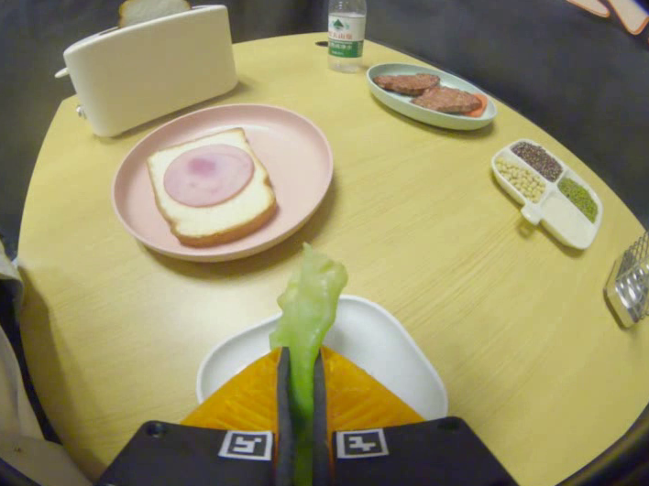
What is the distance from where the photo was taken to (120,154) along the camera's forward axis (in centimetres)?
29.4

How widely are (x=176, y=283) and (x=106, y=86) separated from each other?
284 millimetres

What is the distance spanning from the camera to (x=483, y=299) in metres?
0.222

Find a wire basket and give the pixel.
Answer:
[646, 275]

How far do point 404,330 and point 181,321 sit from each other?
0.524 ft

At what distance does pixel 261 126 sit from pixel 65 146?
0.326m

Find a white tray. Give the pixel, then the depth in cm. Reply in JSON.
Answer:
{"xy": [394, 350], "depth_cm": 19.3}

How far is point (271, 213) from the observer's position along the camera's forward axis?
23.5 centimetres

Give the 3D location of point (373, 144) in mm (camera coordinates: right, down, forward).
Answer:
(57, -129, 323)

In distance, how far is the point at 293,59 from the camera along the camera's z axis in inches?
18.63

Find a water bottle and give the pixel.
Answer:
(346, 22)

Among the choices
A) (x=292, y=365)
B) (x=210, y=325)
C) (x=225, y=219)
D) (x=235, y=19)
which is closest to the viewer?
(x=292, y=365)

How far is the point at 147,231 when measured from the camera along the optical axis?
213 millimetres

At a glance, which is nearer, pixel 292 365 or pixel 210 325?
pixel 292 365

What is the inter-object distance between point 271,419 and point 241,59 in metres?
0.630

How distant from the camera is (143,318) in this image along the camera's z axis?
0.628ft

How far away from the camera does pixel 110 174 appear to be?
0.899 ft

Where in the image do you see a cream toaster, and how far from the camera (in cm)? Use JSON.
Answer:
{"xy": [153, 68], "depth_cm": 25.6}

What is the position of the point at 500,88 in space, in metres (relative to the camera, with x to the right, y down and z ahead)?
(0.384, -0.369, 0.473)

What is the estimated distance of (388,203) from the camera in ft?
0.895

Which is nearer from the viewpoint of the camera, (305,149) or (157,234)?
(157,234)

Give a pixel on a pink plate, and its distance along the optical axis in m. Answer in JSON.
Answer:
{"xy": [298, 144], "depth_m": 0.287}
